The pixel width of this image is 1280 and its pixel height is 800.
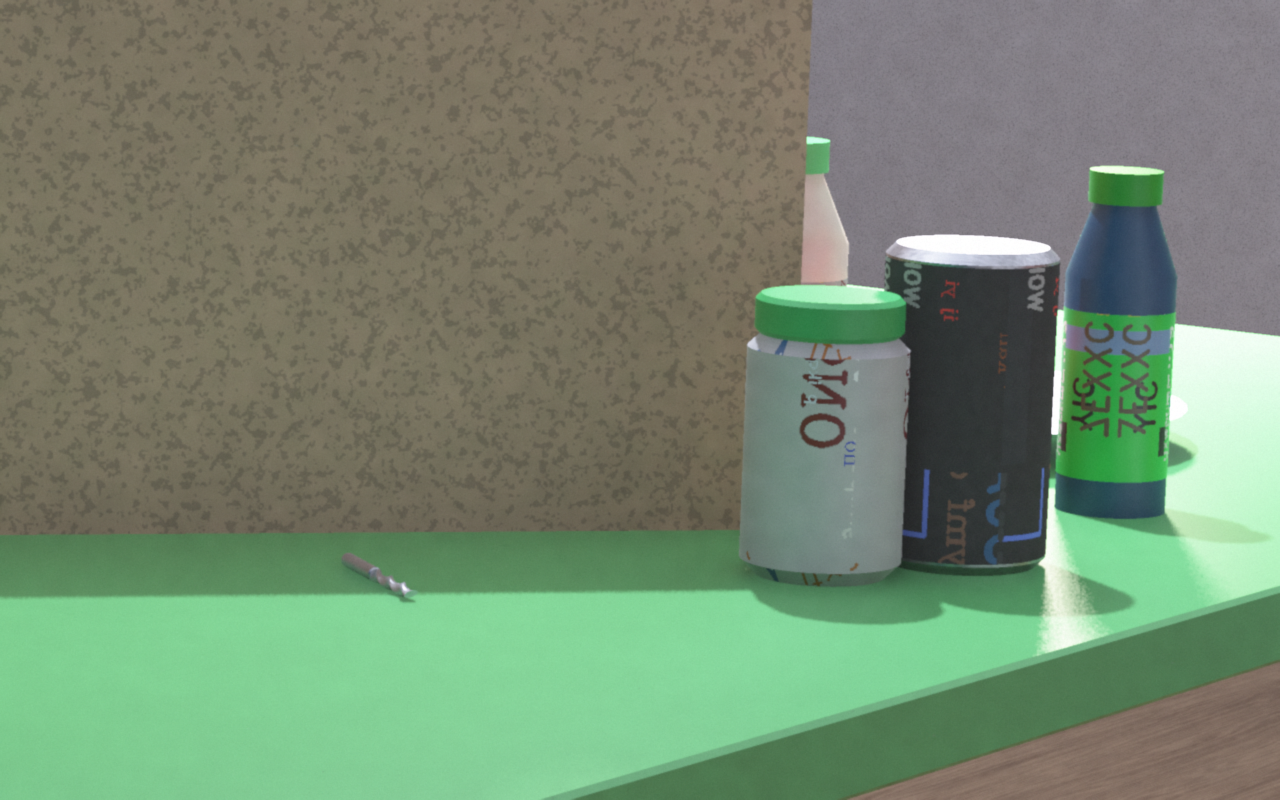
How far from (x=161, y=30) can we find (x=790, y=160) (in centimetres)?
25.1

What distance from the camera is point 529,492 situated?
5.873 feet

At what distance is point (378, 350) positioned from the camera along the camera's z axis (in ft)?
5.800

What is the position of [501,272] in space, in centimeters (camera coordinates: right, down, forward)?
(-5.3, -4.9, 177.4)

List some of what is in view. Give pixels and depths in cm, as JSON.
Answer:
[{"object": "jar", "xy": [825, 436], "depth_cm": 168.6}, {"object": "can", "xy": [977, 400], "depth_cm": 171.8}]

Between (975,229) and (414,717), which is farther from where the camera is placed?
(975,229)

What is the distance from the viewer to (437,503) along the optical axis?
178.2 cm

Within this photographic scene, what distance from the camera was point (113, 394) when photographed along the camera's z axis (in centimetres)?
174.7

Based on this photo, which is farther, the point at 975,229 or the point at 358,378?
the point at 975,229

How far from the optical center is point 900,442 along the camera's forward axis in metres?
1.704

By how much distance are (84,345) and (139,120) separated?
0.288ft

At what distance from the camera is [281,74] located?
174.3 centimetres

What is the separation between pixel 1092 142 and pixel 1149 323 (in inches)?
179.47

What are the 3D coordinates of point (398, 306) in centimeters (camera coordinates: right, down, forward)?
(-9.3, -3.6, 176.7)

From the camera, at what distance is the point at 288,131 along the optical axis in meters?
1.747

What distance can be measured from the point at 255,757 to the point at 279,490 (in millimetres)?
378

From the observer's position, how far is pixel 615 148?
1777mm

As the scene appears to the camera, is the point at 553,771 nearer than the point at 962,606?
Yes
